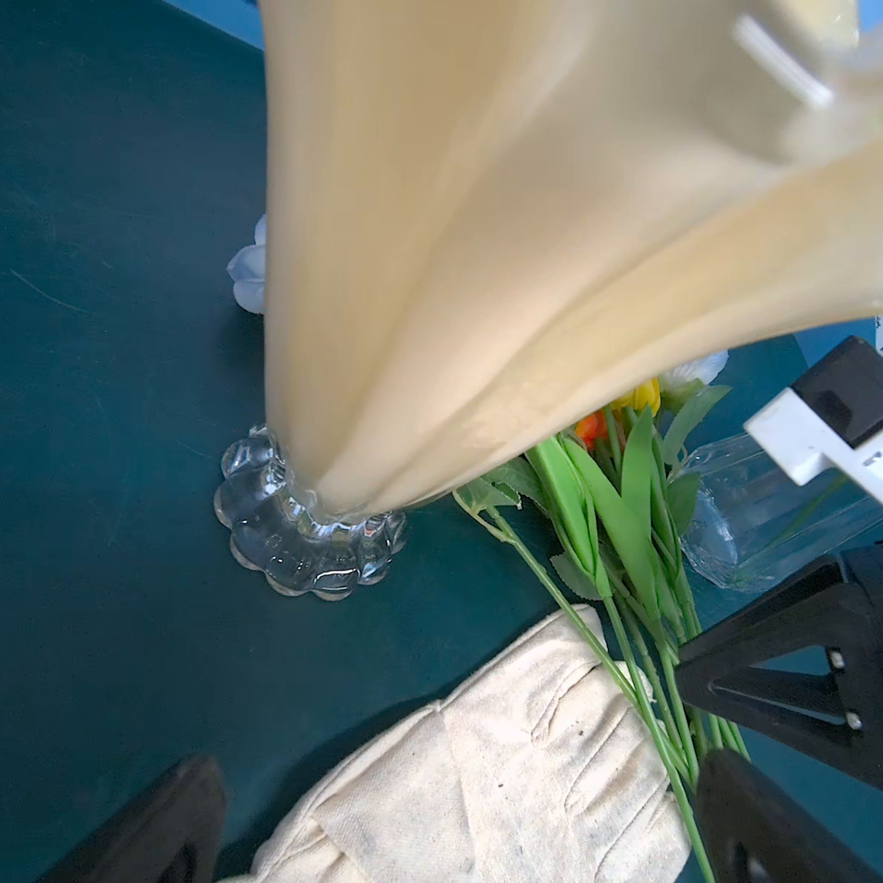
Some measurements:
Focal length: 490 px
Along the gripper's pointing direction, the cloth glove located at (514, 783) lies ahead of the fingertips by 3.1 inches.
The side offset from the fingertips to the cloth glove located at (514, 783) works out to 0.9 inches right.
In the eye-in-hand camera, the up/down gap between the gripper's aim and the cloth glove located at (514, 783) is 5.1 inches down.
